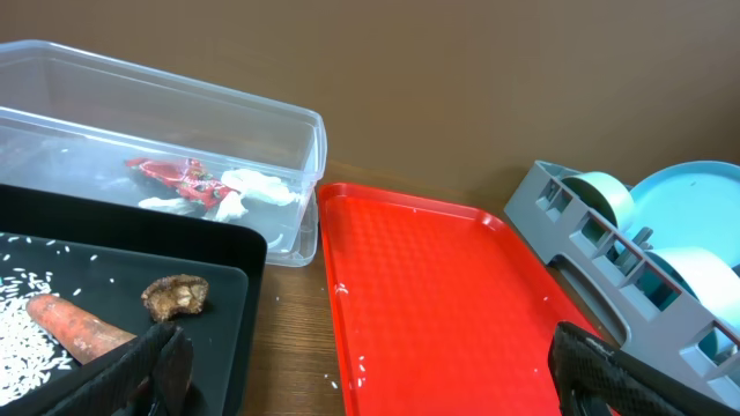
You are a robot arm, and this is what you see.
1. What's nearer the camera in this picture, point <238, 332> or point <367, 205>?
Point <238, 332>.
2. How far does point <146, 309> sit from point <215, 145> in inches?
About 9.5 inches.
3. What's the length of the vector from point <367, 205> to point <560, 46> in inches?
About 15.1 inches.
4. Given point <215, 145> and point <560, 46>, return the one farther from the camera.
Point <560, 46>.
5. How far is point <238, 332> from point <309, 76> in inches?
About 15.3 inches.
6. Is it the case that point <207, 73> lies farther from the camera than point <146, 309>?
Yep.
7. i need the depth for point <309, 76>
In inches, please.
About 21.5 inches.
